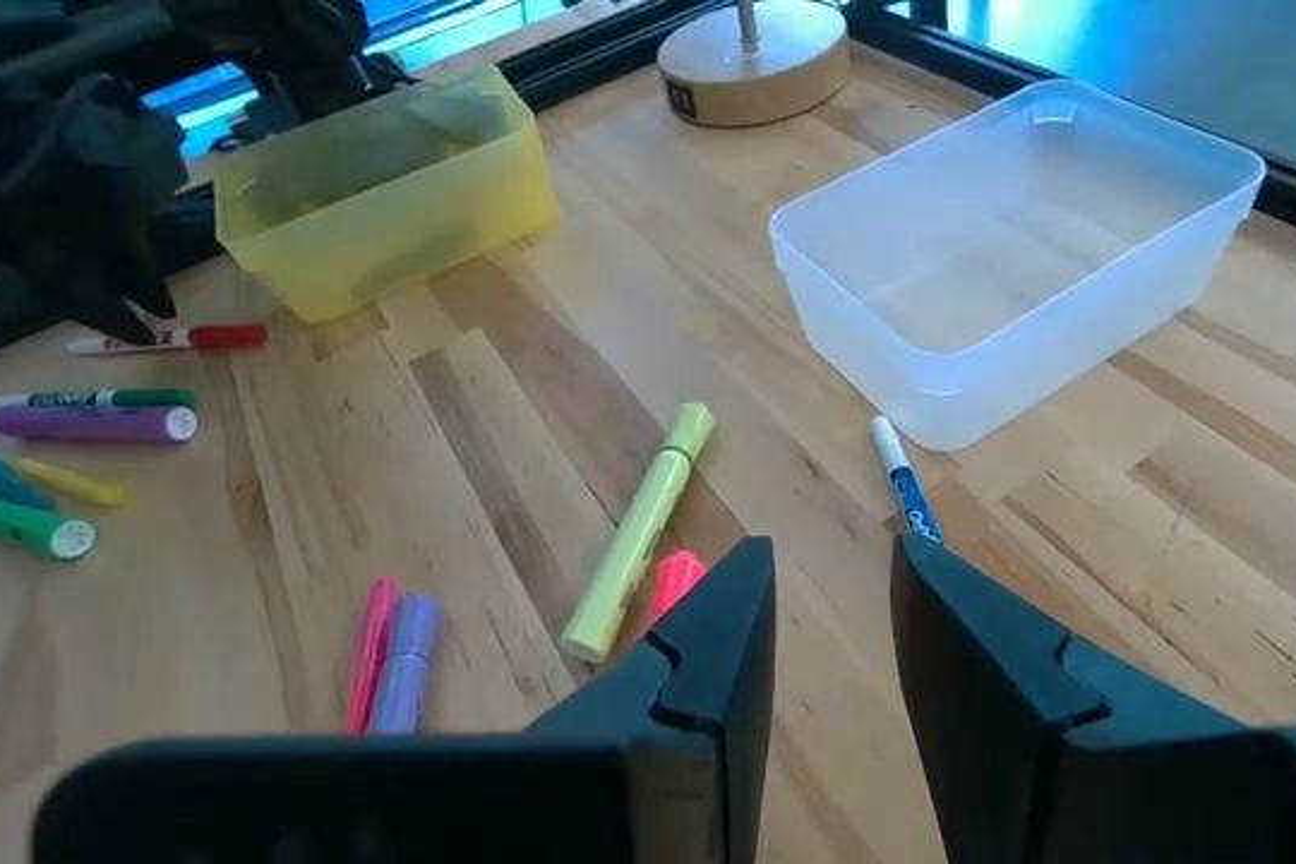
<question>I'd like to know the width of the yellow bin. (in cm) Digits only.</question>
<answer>17.9</answer>
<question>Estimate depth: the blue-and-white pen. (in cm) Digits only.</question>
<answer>30.8</answer>
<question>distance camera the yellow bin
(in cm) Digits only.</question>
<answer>43.5</answer>
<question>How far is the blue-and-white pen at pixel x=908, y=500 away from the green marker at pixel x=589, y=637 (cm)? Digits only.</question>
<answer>13.3</answer>
